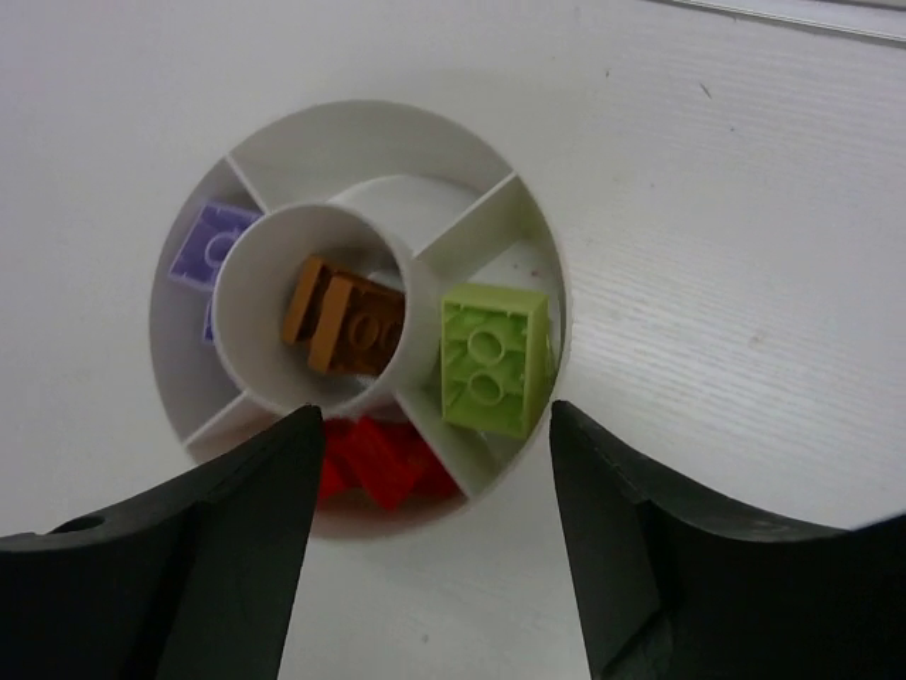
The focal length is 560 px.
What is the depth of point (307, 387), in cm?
18.5
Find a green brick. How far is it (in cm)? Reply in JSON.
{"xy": [496, 346], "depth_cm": 17.1}
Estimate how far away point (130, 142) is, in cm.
31.6
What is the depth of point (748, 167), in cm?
25.0
